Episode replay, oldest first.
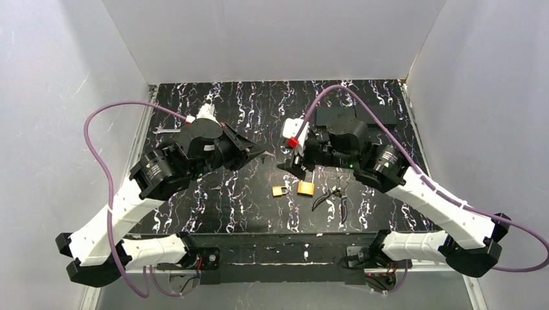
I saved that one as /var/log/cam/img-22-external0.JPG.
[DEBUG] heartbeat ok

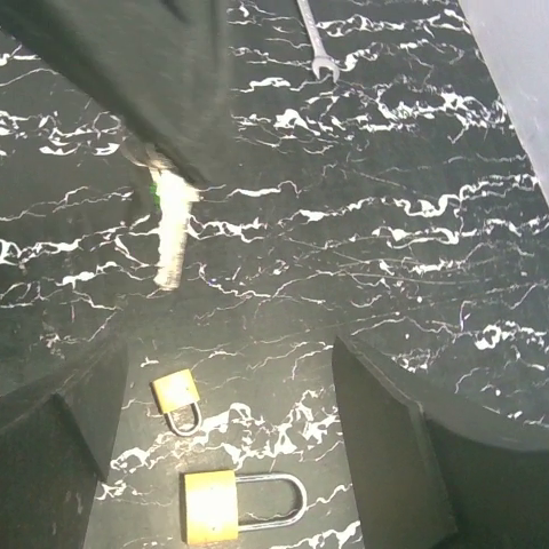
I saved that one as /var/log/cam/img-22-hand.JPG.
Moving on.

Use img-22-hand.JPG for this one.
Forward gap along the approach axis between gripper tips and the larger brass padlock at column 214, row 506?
1.7 inches

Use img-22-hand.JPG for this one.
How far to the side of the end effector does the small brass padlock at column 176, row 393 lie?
left 2.0 inches

